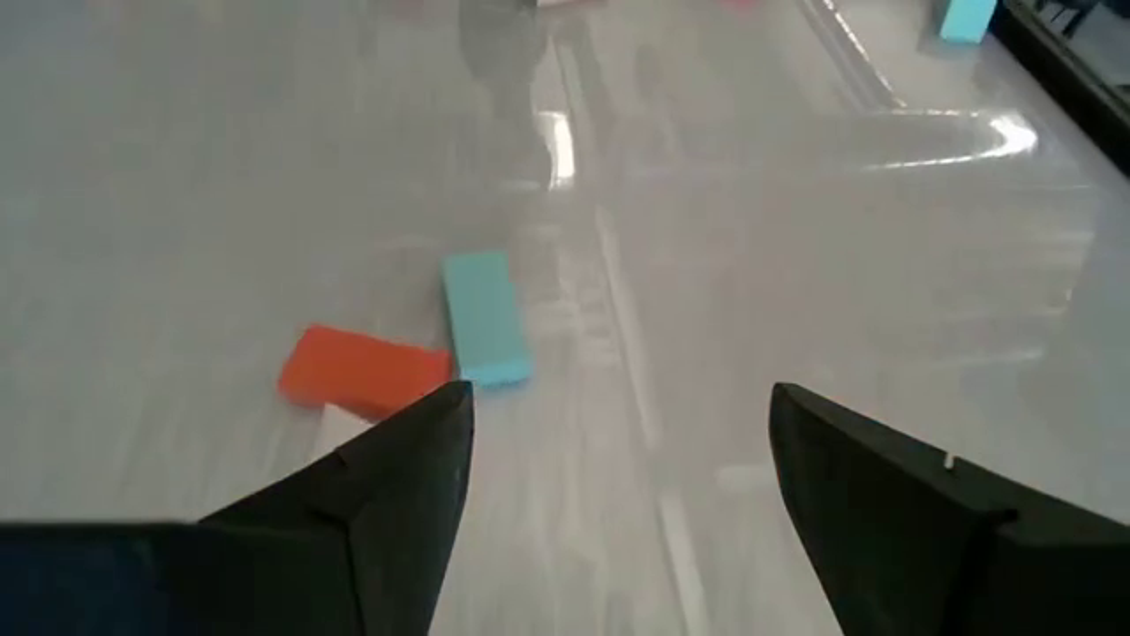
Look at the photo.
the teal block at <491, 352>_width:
29 mm
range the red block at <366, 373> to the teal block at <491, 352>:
51 mm
